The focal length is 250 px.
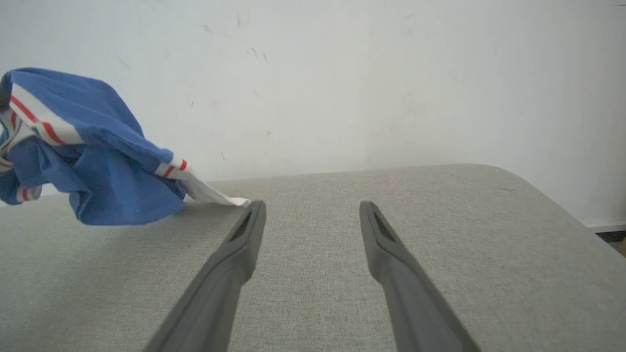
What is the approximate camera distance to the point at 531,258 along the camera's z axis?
0.241 metres

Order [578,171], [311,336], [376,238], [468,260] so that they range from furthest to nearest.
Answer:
[578,171] → [468,260] → [311,336] → [376,238]

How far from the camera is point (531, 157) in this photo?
21.97 inches

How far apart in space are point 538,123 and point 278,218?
590mm

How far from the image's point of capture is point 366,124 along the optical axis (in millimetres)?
541

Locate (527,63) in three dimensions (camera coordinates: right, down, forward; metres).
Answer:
(0.413, -0.217, 0.461)

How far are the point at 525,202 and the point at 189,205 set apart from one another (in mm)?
480

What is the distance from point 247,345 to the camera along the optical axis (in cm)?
19.1

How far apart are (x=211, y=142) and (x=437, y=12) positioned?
52.7 centimetres

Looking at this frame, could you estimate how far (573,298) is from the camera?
19.8 cm

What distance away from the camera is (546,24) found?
0.423m

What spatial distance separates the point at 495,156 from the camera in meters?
0.562

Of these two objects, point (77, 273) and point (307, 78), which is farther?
point (307, 78)

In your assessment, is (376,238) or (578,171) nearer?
(376,238)

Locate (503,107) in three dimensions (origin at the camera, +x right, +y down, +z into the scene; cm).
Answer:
(39.8, -14.3, 50.7)

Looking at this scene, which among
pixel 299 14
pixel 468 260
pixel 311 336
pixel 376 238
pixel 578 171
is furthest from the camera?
pixel 578 171

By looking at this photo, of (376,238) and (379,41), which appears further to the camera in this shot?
(379,41)

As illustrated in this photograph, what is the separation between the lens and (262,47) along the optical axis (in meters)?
0.476

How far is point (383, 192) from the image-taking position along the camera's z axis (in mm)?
367

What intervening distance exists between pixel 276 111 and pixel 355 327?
1.456 feet

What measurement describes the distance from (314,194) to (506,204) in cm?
26.2

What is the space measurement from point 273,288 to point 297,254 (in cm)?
4.5

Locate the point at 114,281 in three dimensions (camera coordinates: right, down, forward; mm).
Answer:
(-209, 111, 255)
